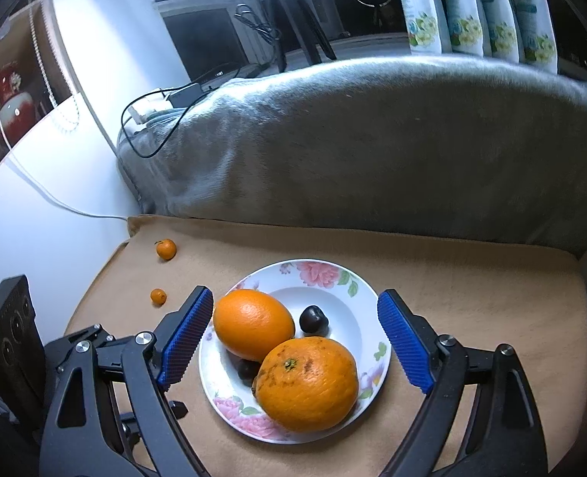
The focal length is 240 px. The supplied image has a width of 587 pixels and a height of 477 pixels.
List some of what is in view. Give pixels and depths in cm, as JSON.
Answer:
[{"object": "plate", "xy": [353, 330], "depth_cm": 19.2}, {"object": "smooth orange", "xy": [253, 324], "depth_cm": 17.6}]

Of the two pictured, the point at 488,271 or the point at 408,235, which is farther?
the point at 408,235

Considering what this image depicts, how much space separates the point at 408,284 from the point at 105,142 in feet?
2.089

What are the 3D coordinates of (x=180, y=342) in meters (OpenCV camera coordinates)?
(-0.042, 0.040, 0.076)

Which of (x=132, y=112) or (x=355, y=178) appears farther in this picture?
(x=132, y=112)

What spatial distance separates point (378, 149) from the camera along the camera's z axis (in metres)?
0.179

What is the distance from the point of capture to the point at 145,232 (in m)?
0.473

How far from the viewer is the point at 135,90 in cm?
40.6

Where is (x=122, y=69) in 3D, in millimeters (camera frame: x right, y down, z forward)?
(-425, -408, 352)

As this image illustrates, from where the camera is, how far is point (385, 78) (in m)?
0.135

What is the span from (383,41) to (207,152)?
0.787 m

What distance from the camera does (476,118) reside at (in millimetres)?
118

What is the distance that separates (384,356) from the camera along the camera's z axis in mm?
153

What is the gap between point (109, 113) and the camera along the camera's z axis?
1.205 ft

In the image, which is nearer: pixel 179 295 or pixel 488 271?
pixel 488 271

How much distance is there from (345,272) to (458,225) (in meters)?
0.127

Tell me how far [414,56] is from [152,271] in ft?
1.557

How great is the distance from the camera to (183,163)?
0.301 m
